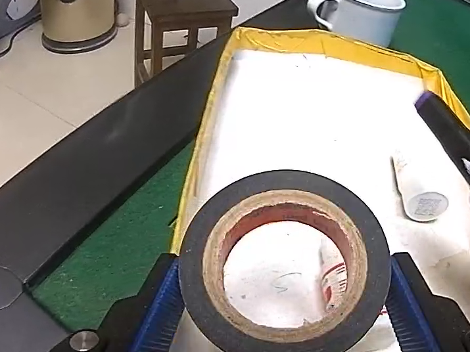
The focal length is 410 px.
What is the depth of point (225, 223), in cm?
11.4
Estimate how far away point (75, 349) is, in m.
0.07
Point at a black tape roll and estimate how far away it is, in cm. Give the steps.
Pixel: (271, 196)
Edge pixels: (179, 270), (390, 270)
Size in the image = 390 - 179 = 211 px
Physical size: about 5.8 cm
Depth = focal length * physical size / size in the image = 410 * 5.8 / 211 = 11.3 cm
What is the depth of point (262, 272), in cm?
19.1
